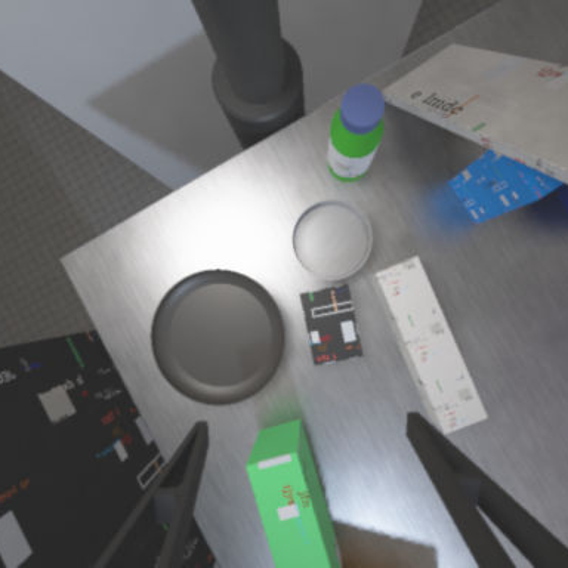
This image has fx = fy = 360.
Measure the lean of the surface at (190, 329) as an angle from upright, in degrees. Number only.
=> 90
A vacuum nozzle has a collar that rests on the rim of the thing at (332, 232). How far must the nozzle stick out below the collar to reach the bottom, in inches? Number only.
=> 0.7
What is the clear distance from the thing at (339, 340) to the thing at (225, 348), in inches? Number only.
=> 0.8
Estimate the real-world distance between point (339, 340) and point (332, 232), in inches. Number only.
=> 4.2
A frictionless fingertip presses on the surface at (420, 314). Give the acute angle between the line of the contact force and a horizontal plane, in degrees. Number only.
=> 90
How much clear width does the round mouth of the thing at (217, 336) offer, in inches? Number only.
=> 5.2
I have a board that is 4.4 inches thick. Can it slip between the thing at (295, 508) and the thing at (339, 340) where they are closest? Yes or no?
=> no
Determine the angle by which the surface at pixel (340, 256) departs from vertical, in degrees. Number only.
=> 90
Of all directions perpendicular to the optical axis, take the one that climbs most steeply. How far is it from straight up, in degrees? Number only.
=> 85
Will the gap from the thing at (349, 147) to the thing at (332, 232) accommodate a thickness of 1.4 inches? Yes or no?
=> no
